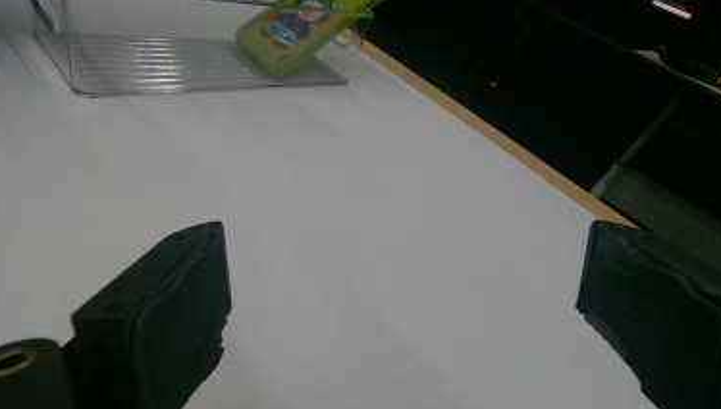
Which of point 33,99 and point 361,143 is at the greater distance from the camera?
Probably point 361,143.
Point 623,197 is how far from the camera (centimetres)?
The camera is 157.2cm from point 623,197.
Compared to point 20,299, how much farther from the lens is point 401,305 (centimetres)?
by 6.5cm
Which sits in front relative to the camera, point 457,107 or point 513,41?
That would be point 457,107.
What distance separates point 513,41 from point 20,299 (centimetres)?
It comes to 199.3cm.
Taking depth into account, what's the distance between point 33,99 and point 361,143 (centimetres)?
That's roughly 22.3cm.
